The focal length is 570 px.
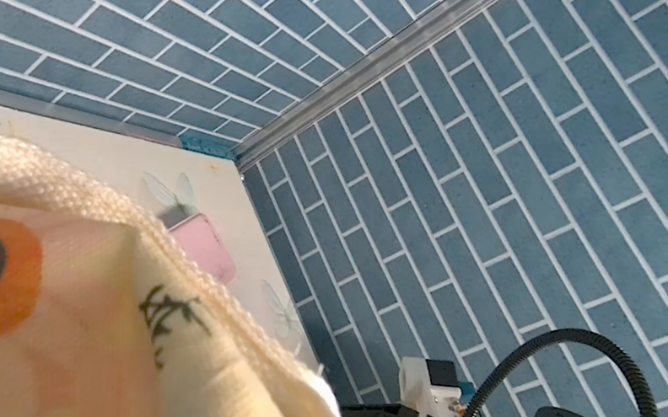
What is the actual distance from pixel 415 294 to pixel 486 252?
4.44 inches

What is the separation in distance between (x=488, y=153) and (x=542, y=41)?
0.508ft

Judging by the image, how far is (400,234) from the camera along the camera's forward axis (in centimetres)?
90.5

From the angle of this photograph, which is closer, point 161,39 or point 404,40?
point 161,39

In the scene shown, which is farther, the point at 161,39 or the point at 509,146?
the point at 509,146

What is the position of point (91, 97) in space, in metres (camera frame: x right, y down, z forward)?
(-0.287, -0.122, 0.617)

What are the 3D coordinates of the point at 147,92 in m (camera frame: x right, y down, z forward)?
(-0.236, -0.135, 0.669)

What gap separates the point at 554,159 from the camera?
845 mm

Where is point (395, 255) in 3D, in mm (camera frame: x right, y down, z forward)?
(78, 67, 906)

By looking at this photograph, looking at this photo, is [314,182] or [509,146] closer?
[509,146]

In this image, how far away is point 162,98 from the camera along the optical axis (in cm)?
70.3

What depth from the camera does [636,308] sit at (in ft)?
2.677

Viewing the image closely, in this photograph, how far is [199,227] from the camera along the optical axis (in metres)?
0.657

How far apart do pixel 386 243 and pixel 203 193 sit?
29.5cm

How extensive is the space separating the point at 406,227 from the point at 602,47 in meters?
0.329

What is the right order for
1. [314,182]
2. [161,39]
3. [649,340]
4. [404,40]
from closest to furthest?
[161,39] < [649,340] < [404,40] < [314,182]

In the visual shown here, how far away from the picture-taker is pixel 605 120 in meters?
0.828

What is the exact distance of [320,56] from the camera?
2.712 ft

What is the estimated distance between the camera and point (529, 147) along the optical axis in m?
0.855

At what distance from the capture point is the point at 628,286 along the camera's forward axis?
81.9cm

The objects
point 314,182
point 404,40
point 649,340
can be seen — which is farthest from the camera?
point 314,182

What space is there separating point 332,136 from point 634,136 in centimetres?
38.7

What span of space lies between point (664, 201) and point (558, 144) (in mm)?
128
